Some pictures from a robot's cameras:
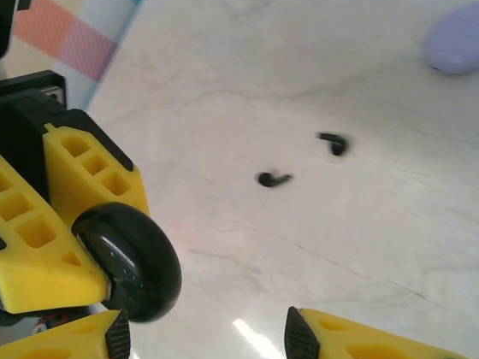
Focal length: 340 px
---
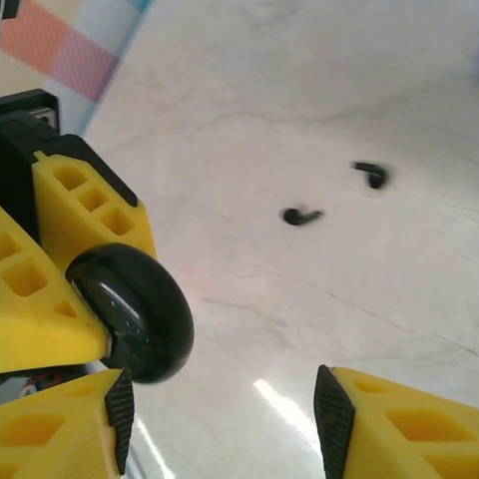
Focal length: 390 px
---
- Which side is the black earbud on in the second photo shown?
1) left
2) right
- 2)
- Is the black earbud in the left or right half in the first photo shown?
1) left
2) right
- 2)
